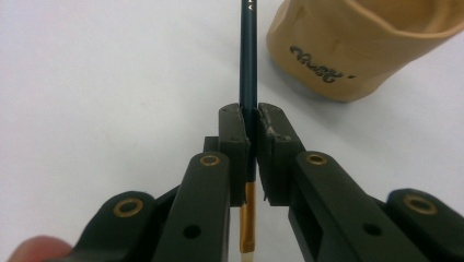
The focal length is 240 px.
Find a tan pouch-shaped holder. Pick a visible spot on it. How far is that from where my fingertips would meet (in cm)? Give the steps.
Where the fingertips would meet: pixel (250, 144), depth ≈ 11.2 cm
Tan pouch-shaped holder: pixel (341, 42), depth ≈ 11.0 cm
Forward = object depth - fingertip depth = 11.0 - 11.2 = -0.2 cm
Right of the fingertips ≈ 4.2 cm
Down from the fingertips ≈ -4.8 cm
Straight-line distance = √(forward² + right² + down²) = √((-0.2)² + 4.2² + (-4.8)²) = 6.4 cm
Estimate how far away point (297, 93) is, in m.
0.167
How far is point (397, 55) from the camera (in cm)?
10.4
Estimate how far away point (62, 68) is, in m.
0.172
